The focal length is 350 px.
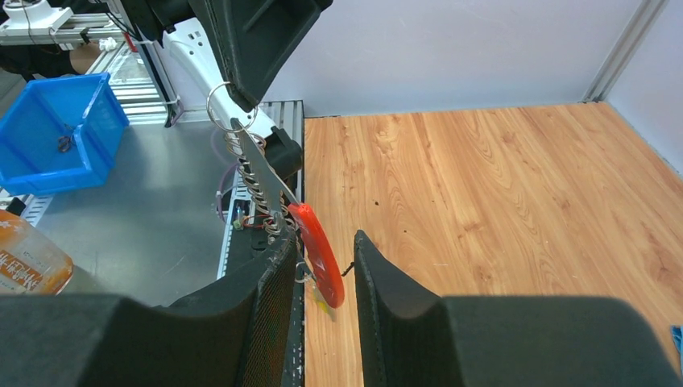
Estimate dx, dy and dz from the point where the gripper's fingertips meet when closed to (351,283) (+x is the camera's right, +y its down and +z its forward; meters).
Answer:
(0.026, 0.119, 0.373)

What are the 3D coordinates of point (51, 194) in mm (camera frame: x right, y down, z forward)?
(-541, 6, 648)

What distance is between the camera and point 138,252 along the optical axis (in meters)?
0.561

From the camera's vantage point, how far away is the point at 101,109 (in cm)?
68.2

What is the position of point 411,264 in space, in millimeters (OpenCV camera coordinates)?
(114, 113, 541)

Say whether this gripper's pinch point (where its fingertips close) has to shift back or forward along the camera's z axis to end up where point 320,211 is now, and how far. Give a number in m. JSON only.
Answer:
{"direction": "forward", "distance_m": 0.463}

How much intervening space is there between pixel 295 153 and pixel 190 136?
1.152 ft

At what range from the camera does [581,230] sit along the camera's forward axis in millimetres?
574

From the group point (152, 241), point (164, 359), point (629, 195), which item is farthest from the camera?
point (629, 195)

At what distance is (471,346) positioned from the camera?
31 mm

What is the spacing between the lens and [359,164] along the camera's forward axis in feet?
2.256

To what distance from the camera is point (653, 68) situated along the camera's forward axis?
0.713 m

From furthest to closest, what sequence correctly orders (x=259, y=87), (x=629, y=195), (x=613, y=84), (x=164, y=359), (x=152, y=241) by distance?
(x=613, y=84) > (x=629, y=195) > (x=152, y=241) > (x=259, y=87) > (x=164, y=359)

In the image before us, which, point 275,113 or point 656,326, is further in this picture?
point 275,113

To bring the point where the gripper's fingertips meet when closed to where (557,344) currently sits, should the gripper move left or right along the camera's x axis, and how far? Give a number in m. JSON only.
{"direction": "right", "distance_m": 0.025}

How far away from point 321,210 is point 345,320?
0.662 feet

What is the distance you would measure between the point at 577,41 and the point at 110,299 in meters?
0.972

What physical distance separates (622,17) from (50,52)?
5.170 feet

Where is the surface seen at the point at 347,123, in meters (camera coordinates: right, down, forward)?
(0.020, -0.151, 0.774)

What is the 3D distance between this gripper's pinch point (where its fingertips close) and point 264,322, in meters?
0.068

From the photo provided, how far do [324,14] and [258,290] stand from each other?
2.338ft

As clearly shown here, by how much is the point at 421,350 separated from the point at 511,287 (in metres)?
0.544

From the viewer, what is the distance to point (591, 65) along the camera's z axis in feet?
2.630

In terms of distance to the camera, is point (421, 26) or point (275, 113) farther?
point (275, 113)

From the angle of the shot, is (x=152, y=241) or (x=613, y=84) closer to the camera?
(x=152, y=241)

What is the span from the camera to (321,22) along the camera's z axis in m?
0.698

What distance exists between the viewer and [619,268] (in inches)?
20.80
